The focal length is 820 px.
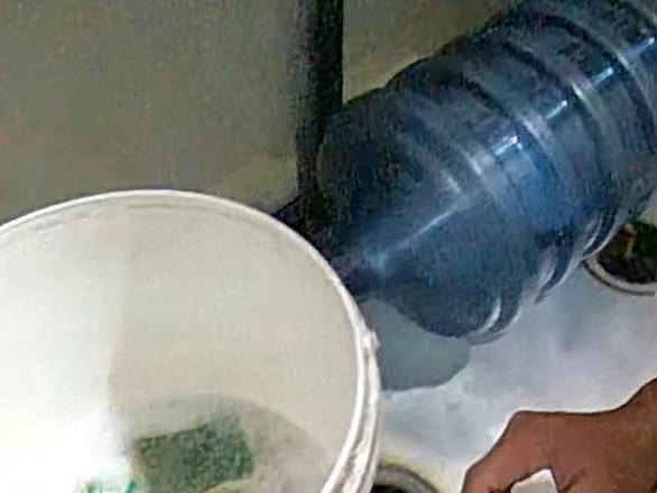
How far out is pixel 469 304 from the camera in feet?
2.761

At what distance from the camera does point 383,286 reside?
81.8 cm

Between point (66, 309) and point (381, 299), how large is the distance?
12.36 inches

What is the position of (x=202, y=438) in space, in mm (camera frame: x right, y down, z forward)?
(-109, 168, 724)

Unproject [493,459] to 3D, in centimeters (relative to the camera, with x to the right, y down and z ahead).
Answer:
(9.6, 12.4, 46.8)

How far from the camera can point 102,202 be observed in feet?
1.874

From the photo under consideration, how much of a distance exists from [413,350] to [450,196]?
0.160 m

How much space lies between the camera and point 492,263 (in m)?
0.846

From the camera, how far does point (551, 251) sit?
33.69 inches

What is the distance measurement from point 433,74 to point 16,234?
393 mm

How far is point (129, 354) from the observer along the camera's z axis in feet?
2.217

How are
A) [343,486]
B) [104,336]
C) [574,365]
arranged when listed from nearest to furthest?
[343,486]
[104,336]
[574,365]

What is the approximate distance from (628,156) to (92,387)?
1.919 ft

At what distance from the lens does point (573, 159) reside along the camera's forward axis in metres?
0.837

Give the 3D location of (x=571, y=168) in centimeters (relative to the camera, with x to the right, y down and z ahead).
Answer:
(25.3, -8.1, 84.0)

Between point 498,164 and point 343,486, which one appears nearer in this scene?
point 343,486

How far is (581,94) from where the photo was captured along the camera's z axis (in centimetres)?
80.1

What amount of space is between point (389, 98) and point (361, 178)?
80mm

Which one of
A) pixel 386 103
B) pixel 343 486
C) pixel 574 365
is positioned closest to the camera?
pixel 343 486

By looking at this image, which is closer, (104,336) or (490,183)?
(104,336)

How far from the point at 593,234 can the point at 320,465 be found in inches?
15.41

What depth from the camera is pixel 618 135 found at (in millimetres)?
848

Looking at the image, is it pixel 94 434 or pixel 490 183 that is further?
pixel 490 183
